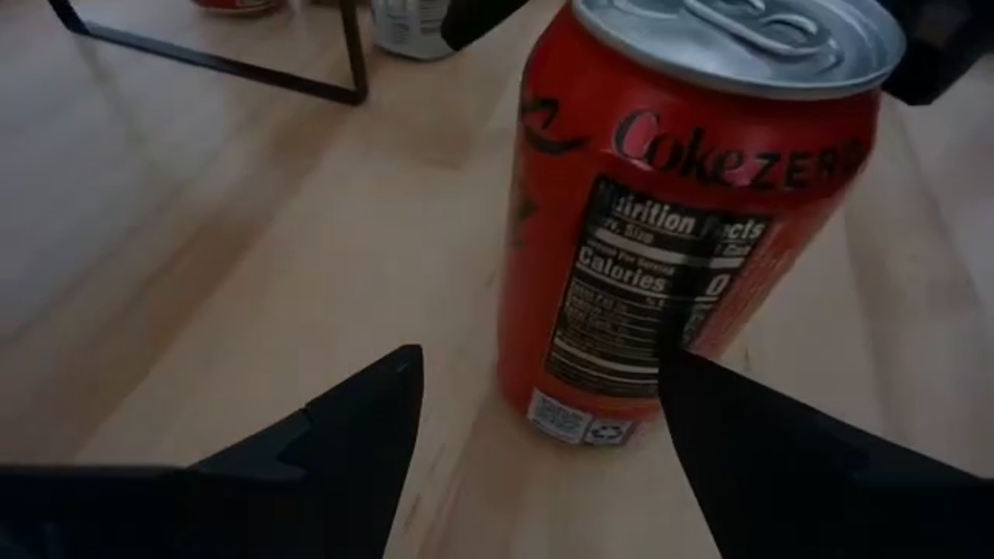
### Is the can near (699,111) left or right of the robot hand? Answer in a sentence.
I'd say right.

### Tell me whether the hand should shift up or down, as the wrist camera sees it, to point at the can near (699,111). Tell me briefly.
Up.

### Please report the distance between the lens and the can near (699,111). Answer in a sentence.
It's roughly 0.070 m from the lens.

